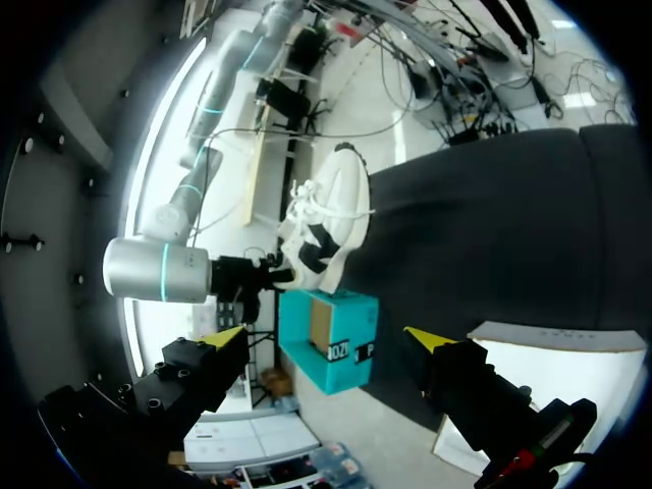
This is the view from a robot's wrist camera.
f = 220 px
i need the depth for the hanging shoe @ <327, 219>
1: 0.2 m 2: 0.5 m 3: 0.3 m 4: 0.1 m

3

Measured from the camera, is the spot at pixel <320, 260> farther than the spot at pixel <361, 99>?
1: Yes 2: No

2

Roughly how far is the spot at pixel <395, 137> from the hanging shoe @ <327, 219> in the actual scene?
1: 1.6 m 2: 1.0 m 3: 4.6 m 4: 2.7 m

1

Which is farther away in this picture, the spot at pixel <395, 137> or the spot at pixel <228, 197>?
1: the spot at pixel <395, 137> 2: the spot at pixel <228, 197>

2

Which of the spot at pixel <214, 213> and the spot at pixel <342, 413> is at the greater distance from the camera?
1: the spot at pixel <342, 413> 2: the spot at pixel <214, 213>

2

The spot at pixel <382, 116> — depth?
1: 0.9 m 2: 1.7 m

2

